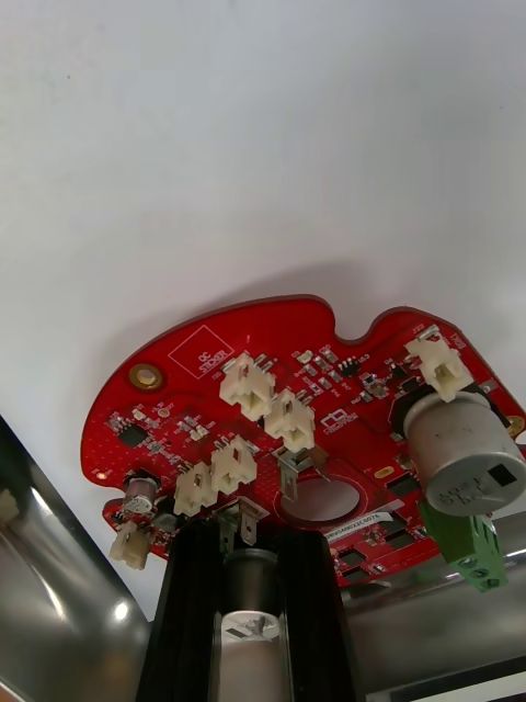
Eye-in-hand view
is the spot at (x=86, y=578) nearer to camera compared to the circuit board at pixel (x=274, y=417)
no
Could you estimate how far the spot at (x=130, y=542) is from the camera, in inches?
4.0
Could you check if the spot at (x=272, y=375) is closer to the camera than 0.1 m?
yes
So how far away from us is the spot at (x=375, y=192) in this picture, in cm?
8.1
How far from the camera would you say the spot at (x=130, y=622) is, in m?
0.131
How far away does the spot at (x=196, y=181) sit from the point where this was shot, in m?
0.077
